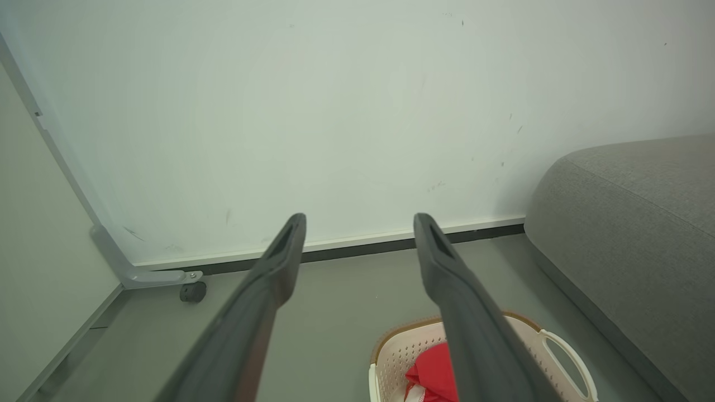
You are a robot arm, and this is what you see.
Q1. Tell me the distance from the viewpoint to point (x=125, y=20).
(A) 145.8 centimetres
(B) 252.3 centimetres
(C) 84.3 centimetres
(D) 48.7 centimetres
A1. D

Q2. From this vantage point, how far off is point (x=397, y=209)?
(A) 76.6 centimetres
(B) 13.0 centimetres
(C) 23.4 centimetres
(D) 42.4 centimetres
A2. A

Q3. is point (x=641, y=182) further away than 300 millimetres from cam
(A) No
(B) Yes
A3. B

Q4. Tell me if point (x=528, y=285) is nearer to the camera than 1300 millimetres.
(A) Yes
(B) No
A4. A

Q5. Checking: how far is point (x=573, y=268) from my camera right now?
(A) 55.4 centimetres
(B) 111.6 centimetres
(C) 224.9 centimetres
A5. A

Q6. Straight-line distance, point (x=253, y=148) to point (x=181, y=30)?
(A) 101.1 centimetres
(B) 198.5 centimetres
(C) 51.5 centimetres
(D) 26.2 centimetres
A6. D

